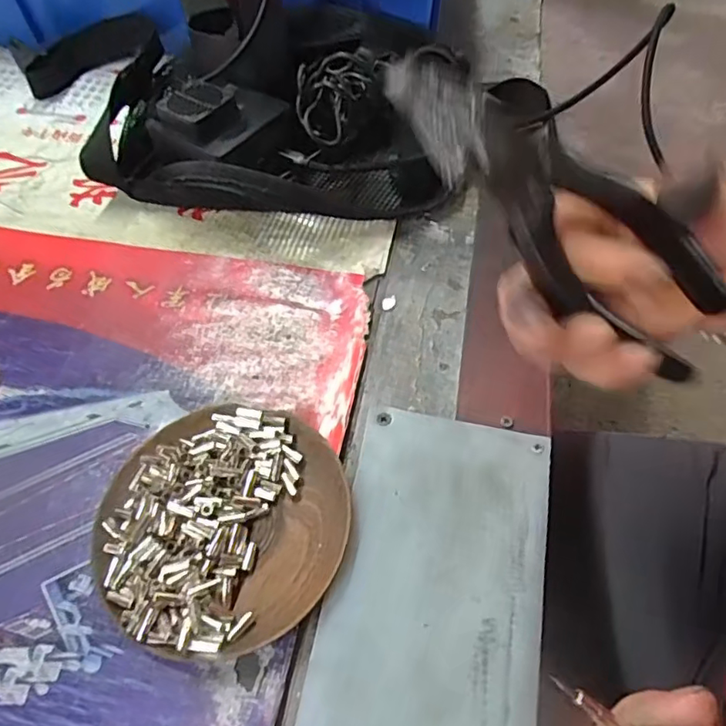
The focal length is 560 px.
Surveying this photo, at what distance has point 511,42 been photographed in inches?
20.23

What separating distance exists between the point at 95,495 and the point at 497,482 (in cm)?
20.4

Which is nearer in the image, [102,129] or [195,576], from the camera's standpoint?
[195,576]

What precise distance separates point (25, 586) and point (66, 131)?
1.166 ft

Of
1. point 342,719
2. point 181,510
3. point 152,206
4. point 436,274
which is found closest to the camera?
point 342,719

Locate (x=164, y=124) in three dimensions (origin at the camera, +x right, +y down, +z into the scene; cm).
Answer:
(-13.4, -16.1, 37.8)

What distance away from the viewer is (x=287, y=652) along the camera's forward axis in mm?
243

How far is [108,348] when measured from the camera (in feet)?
1.10

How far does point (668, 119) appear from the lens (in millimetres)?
1429

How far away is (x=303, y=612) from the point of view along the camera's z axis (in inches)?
9.44

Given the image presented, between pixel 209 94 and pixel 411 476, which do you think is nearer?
pixel 411 476

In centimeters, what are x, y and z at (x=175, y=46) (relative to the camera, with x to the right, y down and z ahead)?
(-16.8, -28.3, 50.1)

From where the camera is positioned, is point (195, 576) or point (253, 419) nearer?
point (195, 576)

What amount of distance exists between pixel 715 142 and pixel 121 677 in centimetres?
172.7

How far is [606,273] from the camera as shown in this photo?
0.21m

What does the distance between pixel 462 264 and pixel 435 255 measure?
0.02 m

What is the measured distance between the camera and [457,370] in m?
0.33

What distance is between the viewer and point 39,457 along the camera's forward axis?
298 mm

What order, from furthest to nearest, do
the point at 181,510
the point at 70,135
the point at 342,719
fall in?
the point at 70,135
the point at 181,510
the point at 342,719

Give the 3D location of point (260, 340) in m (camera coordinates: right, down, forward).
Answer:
(-0.062, -0.014, 0.338)

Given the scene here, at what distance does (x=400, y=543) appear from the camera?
0.26 meters

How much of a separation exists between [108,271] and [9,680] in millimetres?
235

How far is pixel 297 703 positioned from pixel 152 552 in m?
0.09
